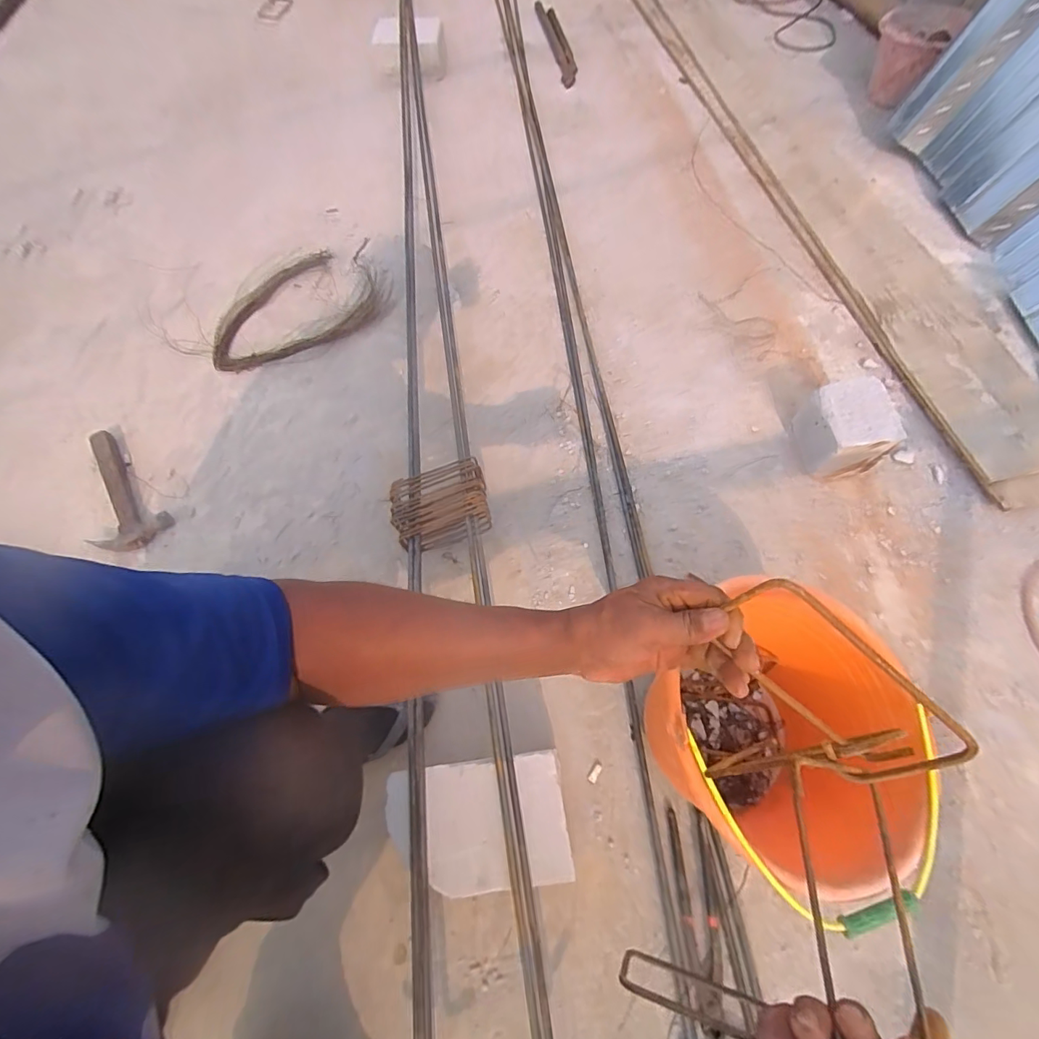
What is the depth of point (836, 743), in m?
0.301
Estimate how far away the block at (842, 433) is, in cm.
87.3
